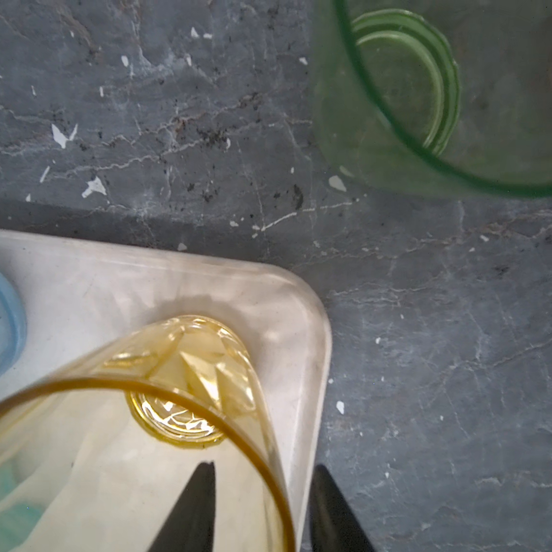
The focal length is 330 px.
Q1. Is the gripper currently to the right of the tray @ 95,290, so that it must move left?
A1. yes

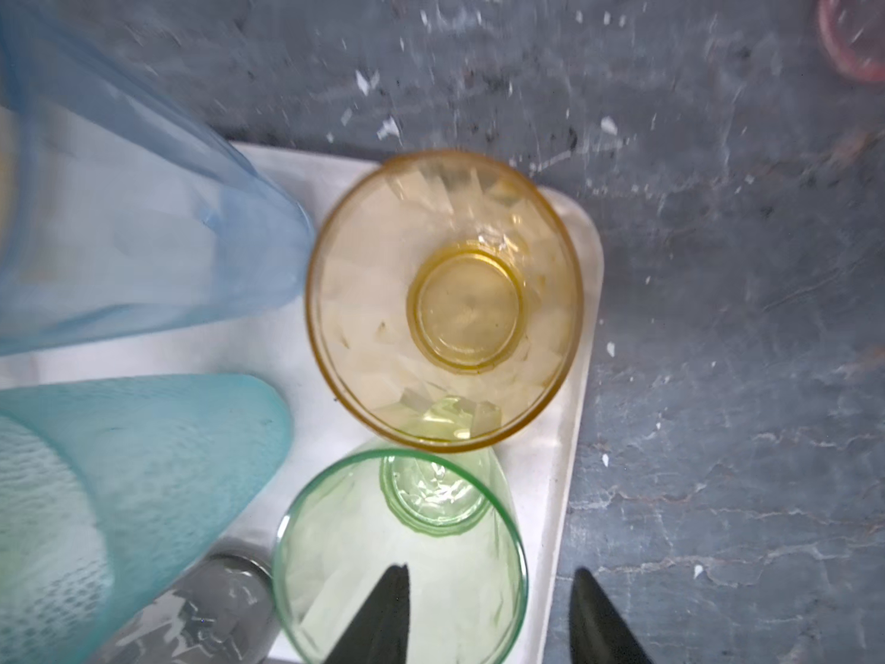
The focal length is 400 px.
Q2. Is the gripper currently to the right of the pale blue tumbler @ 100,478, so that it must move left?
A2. yes

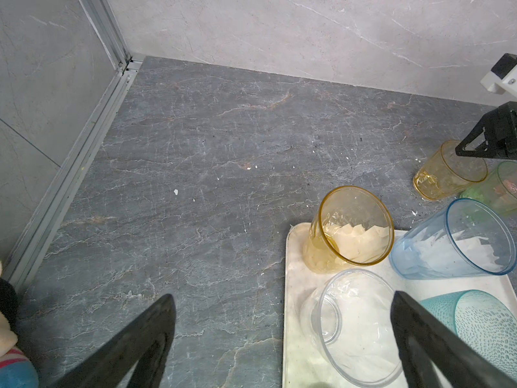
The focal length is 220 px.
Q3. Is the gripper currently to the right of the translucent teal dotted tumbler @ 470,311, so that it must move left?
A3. no

